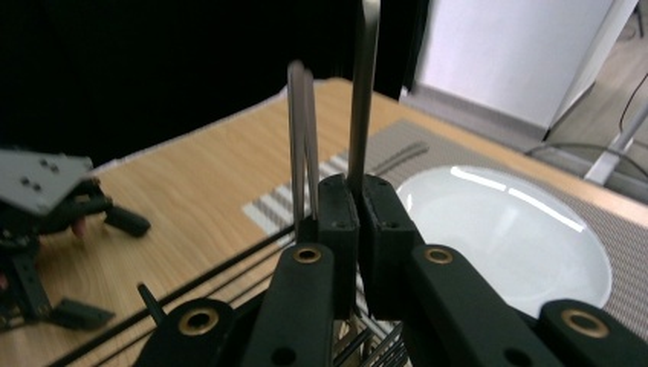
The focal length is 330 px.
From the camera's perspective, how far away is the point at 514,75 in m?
1.565

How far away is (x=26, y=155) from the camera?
0.775 ft

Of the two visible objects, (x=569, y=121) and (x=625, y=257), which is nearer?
(x=625, y=257)

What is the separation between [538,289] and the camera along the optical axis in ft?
0.955

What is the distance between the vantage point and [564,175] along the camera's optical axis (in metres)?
0.421

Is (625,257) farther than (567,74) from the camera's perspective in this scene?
No

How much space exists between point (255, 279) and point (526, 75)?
1.683 meters

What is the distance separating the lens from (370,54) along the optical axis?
0.080 meters

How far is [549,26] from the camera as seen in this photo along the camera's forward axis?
1.378 m

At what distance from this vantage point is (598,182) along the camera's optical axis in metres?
1.318

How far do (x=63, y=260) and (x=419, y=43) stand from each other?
75.71 inches

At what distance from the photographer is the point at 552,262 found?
1.029 ft

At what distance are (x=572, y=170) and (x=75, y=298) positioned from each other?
1.731 m

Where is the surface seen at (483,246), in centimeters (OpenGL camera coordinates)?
(15.8, -6.3, -32.7)

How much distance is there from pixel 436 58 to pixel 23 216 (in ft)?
6.376

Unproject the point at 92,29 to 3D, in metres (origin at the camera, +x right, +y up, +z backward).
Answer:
(-0.630, 0.418, -0.899)

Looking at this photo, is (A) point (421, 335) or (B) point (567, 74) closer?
(A) point (421, 335)

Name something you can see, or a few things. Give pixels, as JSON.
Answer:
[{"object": "thin metal handle", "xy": [364, 92]}]
